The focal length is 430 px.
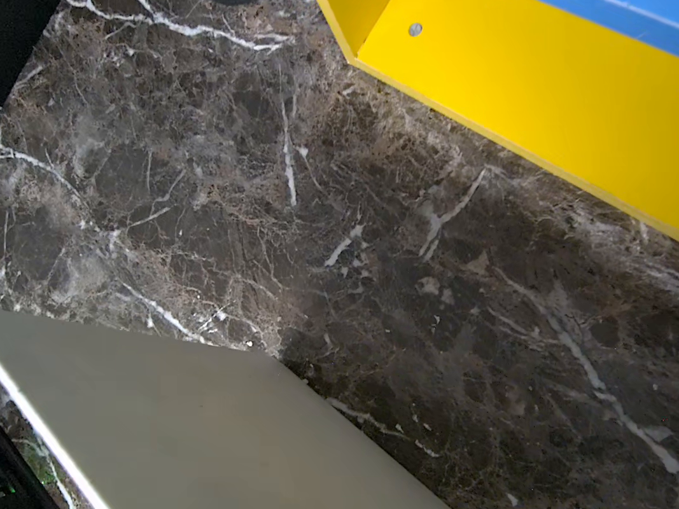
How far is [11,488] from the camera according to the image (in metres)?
0.378

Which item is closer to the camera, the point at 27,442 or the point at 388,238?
the point at 388,238

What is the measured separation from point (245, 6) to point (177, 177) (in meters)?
0.151

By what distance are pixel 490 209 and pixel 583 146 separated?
0.212ft

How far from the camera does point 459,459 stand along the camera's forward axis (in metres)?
0.264

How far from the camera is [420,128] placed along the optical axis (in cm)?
32.0

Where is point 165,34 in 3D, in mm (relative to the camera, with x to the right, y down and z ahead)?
(-162, -190, 430)

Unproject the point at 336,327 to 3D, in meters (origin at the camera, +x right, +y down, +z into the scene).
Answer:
(-0.002, 0.051, 0.312)

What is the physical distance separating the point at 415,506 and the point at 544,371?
112 mm

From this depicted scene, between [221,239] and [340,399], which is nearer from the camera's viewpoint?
[340,399]

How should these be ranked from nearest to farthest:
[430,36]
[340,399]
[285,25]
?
[340,399]
[430,36]
[285,25]

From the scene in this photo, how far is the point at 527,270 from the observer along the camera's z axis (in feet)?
0.899

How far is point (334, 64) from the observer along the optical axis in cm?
35.7

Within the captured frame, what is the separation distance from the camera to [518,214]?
283 mm

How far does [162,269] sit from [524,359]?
0.977ft

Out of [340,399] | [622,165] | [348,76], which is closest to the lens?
[622,165]

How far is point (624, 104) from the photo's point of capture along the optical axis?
0.871 ft

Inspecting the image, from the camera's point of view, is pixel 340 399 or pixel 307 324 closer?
pixel 340 399

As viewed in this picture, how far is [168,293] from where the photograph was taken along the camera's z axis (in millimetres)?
371

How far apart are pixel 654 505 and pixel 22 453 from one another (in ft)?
1.653

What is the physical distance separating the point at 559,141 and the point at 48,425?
29.1 centimetres

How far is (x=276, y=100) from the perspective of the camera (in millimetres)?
369

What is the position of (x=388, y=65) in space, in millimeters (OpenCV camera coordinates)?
(37, -128, 327)
